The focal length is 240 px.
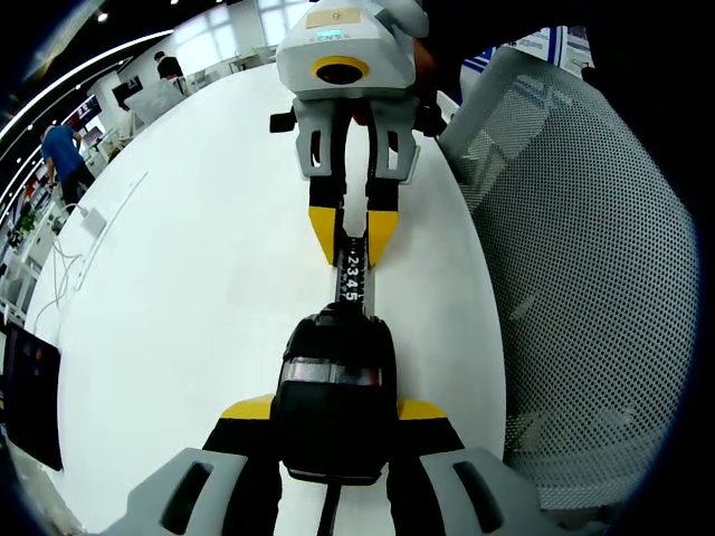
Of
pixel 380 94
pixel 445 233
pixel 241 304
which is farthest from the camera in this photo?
pixel 445 233

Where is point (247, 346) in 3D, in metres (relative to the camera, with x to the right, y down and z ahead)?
(-0.074, 0.049, 0.165)

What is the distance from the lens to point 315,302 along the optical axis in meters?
0.179

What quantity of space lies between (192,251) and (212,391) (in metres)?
0.148

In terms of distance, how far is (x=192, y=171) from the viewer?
1.007 ft

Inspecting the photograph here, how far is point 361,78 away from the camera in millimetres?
95

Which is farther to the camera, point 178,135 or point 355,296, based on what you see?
point 178,135

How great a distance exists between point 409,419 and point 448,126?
37.6 centimetres

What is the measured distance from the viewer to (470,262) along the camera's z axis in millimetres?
187

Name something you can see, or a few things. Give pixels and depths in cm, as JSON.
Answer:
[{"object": "blade", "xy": [350, 275], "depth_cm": 18.2}]

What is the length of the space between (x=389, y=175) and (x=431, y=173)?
0.454 ft

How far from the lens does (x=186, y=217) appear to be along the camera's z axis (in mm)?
247

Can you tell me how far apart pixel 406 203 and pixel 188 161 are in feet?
1.313

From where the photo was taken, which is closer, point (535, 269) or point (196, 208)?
point (535, 269)

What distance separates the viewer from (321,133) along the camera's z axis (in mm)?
147

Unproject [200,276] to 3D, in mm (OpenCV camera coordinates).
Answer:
(-139, -6, 199)

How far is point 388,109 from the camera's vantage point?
0.124 m

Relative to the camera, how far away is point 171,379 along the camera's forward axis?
0.496 ft
